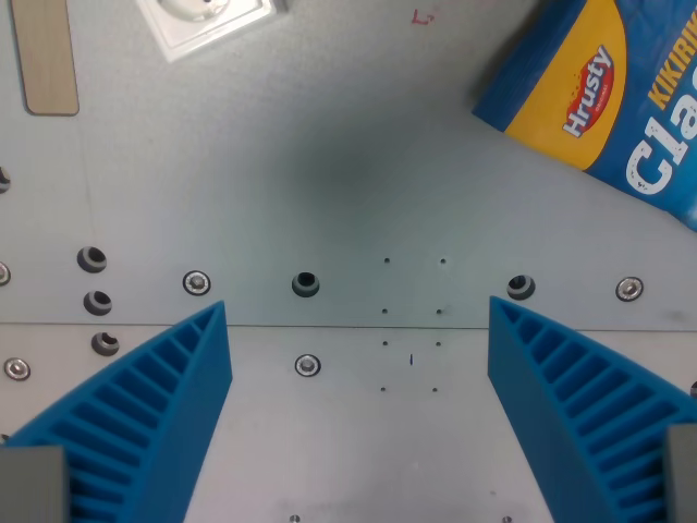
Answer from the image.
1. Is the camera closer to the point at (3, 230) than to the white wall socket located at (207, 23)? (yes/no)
No
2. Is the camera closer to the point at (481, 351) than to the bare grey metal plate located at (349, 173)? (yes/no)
No
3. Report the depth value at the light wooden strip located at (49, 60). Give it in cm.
About 47.8 centimetres
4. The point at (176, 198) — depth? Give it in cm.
About 53.0 centimetres
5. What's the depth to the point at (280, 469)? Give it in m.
About 0.661 metres
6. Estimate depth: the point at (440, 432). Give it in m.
About 0.645 metres
